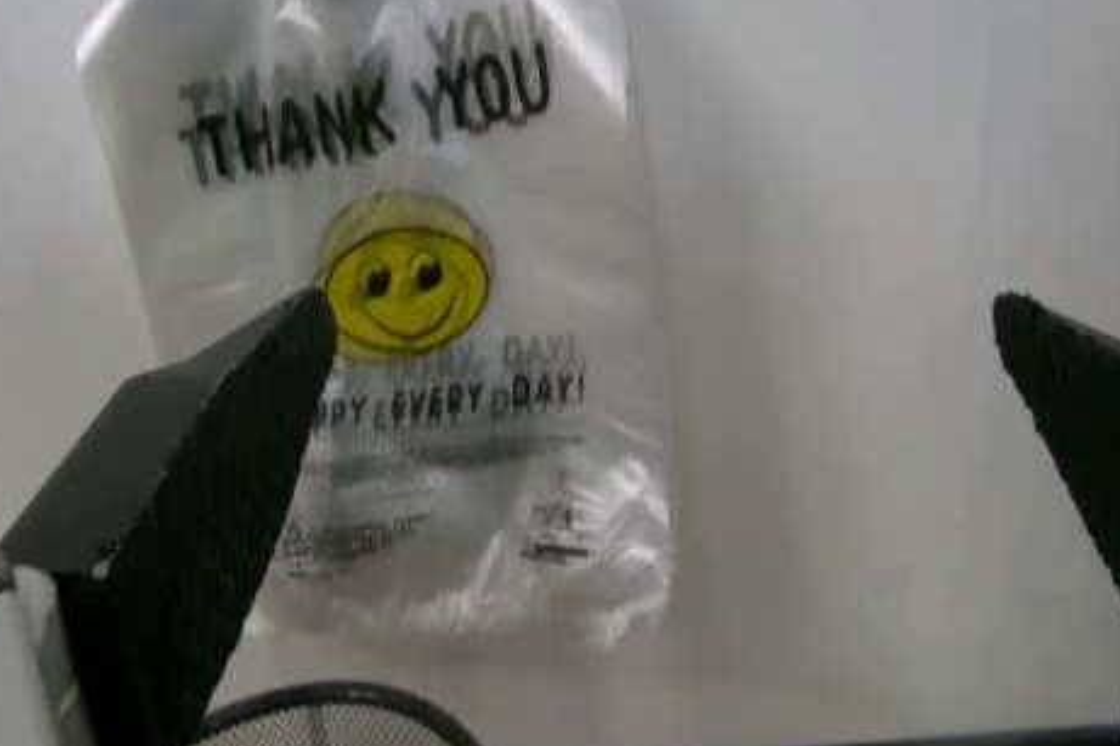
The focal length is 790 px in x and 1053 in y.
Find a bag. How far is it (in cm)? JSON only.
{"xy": [355, 76], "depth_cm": 46.1}
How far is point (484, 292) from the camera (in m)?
0.48
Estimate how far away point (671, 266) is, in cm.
51.7
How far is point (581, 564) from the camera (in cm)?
47.2
